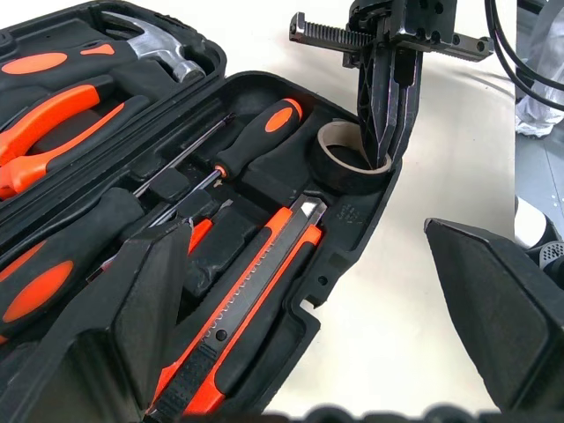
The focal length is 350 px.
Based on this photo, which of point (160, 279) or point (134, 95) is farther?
point (134, 95)

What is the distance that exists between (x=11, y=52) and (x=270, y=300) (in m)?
0.25

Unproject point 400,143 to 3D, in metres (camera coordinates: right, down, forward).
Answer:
(0.071, -0.042, 0.209)

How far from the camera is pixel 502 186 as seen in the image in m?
0.26

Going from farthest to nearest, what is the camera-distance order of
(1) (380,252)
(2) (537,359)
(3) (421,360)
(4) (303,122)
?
(4) (303,122) → (1) (380,252) → (3) (421,360) → (2) (537,359)

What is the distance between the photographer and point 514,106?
0.33 meters

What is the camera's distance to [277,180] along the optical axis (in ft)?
0.68

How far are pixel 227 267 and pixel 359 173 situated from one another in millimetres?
92

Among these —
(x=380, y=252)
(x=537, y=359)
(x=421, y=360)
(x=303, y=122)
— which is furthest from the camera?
(x=303, y=122)

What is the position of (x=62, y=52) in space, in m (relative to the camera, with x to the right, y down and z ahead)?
(-0.152, -0.111, 0.235)

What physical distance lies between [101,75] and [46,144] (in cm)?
6.3

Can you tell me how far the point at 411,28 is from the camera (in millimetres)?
175

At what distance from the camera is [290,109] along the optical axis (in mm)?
241

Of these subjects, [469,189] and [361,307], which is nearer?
[361,307]

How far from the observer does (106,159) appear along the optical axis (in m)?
0.19

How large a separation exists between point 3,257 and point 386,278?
193 mm

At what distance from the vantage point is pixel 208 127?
0.757 feet

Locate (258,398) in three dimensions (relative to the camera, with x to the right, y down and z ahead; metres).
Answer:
(-0.010, 0.074, 0.137)

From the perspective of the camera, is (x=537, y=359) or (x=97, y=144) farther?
(x=97, y=144)

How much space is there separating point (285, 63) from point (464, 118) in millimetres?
167

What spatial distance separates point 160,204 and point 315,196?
8.8 cm

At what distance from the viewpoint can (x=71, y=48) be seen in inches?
9.48

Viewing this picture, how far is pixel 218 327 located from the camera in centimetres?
15.3
